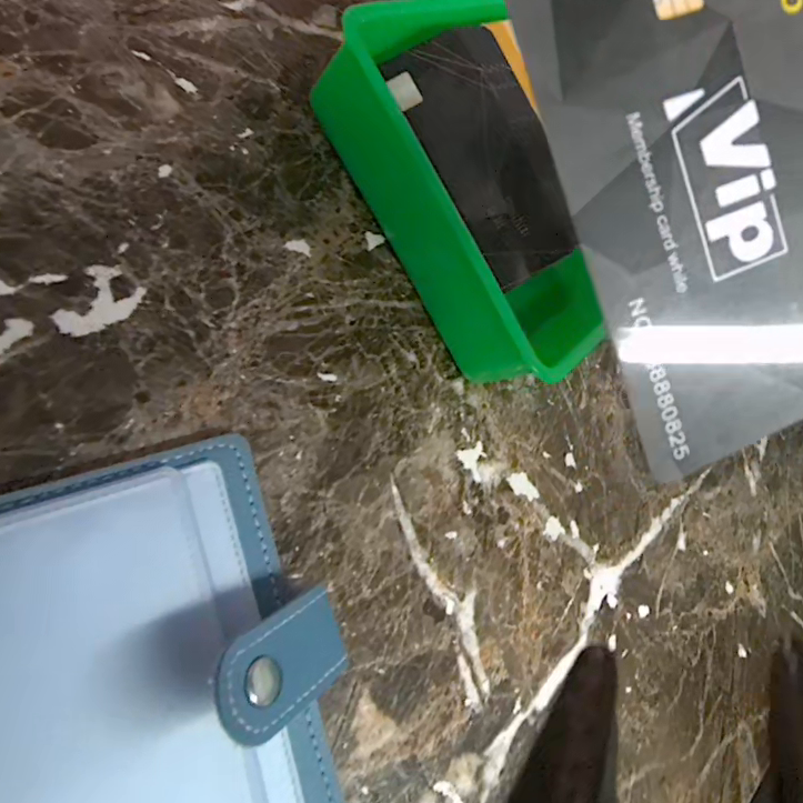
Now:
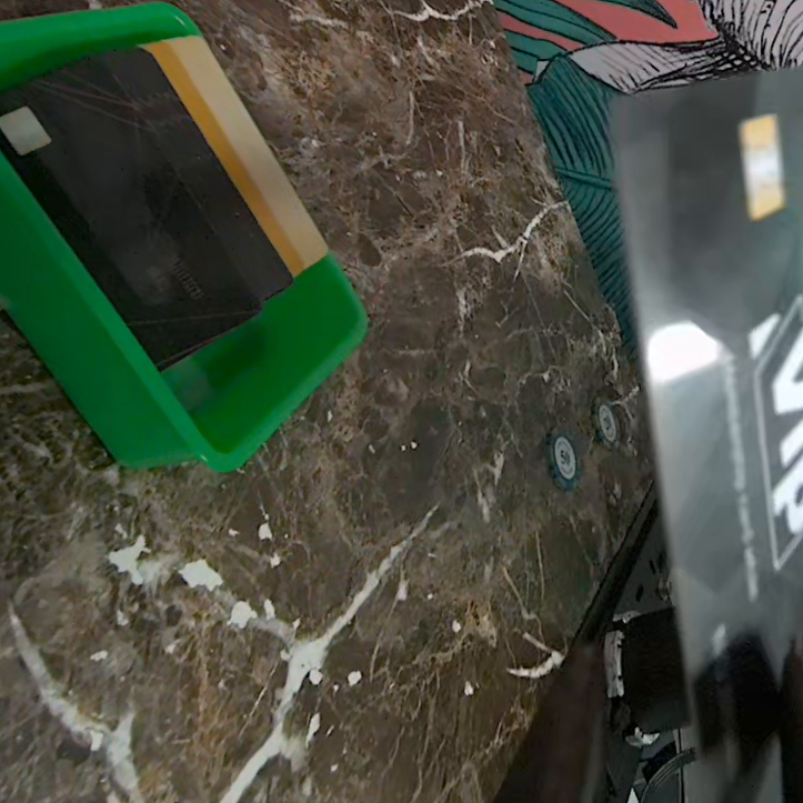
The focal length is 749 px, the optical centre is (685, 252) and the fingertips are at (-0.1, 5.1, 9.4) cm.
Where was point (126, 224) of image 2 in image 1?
[470, 174]
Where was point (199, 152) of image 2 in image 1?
[525, 113]
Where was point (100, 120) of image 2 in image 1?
[457, 83]
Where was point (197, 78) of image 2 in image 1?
[521, 52]
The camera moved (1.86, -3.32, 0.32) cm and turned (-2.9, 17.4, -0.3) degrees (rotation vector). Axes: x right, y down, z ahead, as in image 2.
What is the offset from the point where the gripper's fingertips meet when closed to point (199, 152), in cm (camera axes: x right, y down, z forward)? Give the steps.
Same point in image 1: (525, 113)
Lens distortion: small
Corrected for the turn = (525, 113) rotated by (2.9, -17.4, 0.3) degrees = (259, 52)
Disparity in y = 52 - 152 = -100 px
Pixels from centre = 52 - 252 = -200 px
Depth = (focal length · move down - pixels from centre · move ahead) / disparity = (749 · (-3.32) - (-200) · 0.32) / (-100) = (-2486.68 - (-64)) / (-100) = -2422.68 / (-100) = 24.2 cm
Right of the camera ≈ -15.7 cm
Down from the camera ≈ -3.0 cm
From the fingertips = (right, down, depth) - fingertips = (-15.7, -3.0, 24.2) - (-0.1, 5.1, 9.4) = (-15.6, -8.1, 14.8) cm
Would the fingertips close on that exact spot? no
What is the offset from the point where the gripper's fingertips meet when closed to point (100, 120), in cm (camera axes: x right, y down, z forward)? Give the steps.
Same point in image 1: (457, 83)
Lens distortion: small
Corrected for the turn = (457, 83) rotated by (2.9, -17.4, 0.3) degrees = (169, 10)
Disparity in y = 10 - 120 = -110 px
Pixels from centre = 10 - 252 = -242 px
Depth = (focal length · move down - pixels from centre · move ahead) / disparity = (749 · (-3.32) - (-242) · 0.32) / (-110) = (-2486.68 - (-77.44)) / (-110) = -2409.24 / (-110) = 21.9 cm
Right of the camera ≈ -17.1 cm
Down from the camera ≈ -3.6 cm
From the fingertips = (right, down, depth) - fingertips = (-17.1, -3.6, 21.9) - (-0.1, 5.1, 9.4) = (-17.0, -8.7, 12.5) cm
Would the fingertips close on that exact spot? no
